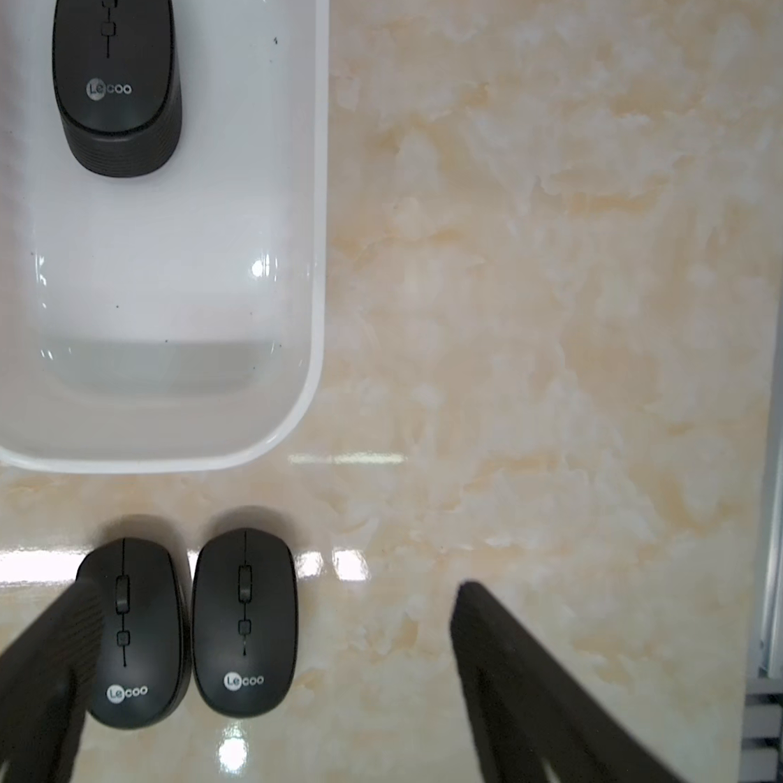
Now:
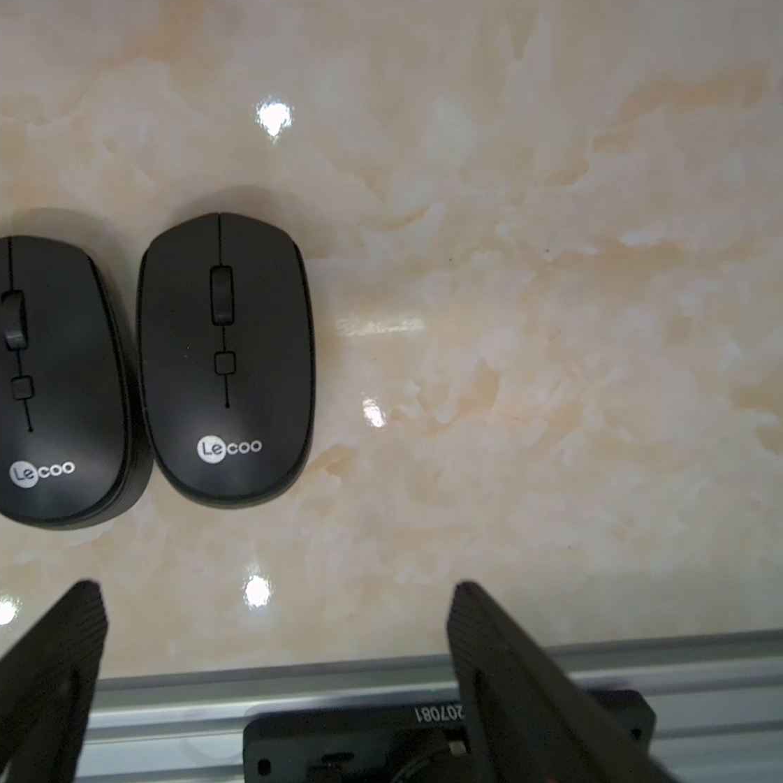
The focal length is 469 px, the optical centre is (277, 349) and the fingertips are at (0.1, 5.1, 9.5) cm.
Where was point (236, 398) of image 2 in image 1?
[250, 649]
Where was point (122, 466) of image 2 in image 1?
[175, 689]
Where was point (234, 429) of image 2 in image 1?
[247, 669]
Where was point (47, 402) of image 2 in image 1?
[136, 647]
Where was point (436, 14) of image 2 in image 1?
[369, 420]
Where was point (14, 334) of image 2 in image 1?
[121, 602]
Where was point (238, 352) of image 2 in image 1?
[253, 620]
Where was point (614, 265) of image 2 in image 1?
[483, 557]
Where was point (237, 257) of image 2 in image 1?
[254, 561]
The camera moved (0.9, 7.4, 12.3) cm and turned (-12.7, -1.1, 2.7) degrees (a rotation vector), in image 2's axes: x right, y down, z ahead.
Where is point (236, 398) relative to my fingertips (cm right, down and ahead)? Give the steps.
Match in image 1: (250, 649)
Lens distortion: small, but non-square pixels can throw off triangulation
Estimated depth ~ 14.6 cm
Right of the camera = (x - centre x) * depth / focal length = (236 - 277) * 14.6 / 469 = -1.3 cm
Down from the camera = (y - centre y) * depth / focal length = (398 - 349) * 14.6 / 469 = 1.5 cm
From the fingertips = (right, down, depth) - fingertips = (-1.3, 1.5, 14.6) - (0.1, 5.1, 9.5) = (-1.4, -3.6, 5.1) cm
Would the fingertips close on that exact spot? no
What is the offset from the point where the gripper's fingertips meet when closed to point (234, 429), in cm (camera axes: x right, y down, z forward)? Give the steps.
Match in image 1: (247, 669)
Lens distortion: small, but non-square pixels can throw off triangulation
Estimated depth ~ 14.8 cm
Right of the camera ~ -1.4 cm
Down from the camera ~ 2.3 cm
From the fingertips = (right, down, depth) - fingertips = (-1.4, 2.3, 14.8) - (0.1, 5.1, 9.5) = (-1.5, -2.8, 5.3) cm
Would the fingertips close on that exact spot? no
